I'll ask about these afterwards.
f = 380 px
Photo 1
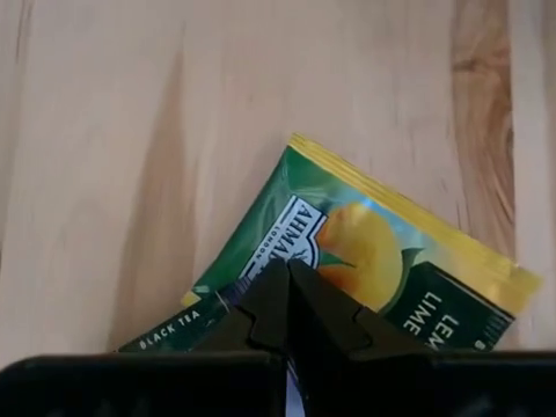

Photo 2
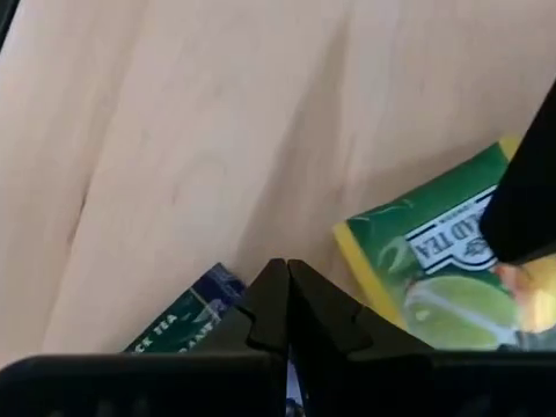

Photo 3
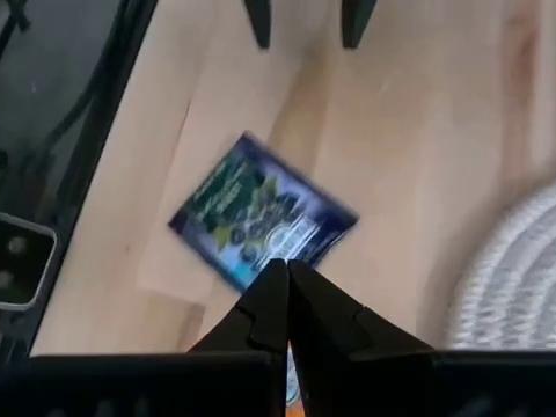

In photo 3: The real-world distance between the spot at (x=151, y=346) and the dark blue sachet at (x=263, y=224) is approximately 0.083 m.
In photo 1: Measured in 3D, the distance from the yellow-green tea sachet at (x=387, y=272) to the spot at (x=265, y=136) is 0.049 m.
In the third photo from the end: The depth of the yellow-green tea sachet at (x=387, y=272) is 0.093 m.
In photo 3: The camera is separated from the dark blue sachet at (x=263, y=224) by 0.187 m.
